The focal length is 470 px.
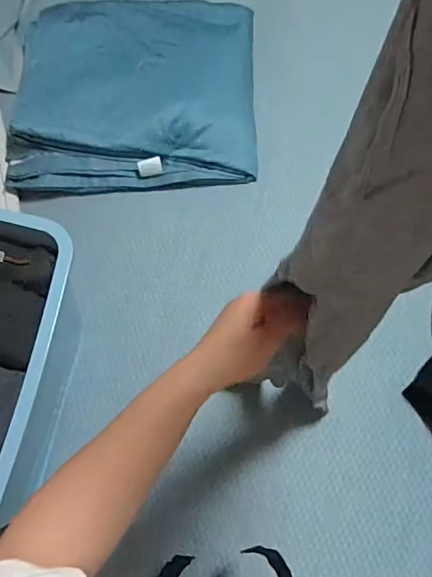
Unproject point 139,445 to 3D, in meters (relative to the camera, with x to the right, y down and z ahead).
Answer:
(-0.060, 0.120, 0.353)

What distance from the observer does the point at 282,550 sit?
0.836 meters

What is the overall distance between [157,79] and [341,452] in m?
0.872

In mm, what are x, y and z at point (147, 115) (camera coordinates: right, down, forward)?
(-155, -376, 1051)

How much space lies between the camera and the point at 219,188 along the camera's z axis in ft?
3.657

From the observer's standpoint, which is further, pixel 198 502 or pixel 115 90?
pixel 115 90

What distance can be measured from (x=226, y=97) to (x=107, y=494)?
0.905 m

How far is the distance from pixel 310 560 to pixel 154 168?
0.846m

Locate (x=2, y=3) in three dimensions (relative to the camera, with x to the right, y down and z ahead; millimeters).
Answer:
(-621, -817, 1356)

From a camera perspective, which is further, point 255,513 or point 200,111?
point 200,111

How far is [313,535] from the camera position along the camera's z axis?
852 mm

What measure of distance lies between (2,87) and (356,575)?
129.8 centimetres

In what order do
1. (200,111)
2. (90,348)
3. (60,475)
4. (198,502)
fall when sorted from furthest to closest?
(200,111) > (90,348) > (198,502) > (60,475)

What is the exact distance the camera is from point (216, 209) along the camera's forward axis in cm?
111.5

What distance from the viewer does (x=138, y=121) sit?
41.38 inches

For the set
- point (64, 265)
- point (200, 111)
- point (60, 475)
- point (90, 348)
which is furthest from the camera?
point (200, 111)

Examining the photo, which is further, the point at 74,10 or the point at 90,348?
the point at 74,10

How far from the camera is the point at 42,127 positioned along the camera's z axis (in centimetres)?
102.0

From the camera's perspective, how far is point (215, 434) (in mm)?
896

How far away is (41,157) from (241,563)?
91.2 cm

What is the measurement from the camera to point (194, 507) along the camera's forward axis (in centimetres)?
84.0

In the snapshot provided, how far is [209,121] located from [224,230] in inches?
9.41

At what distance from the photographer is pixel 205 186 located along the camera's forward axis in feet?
3.632
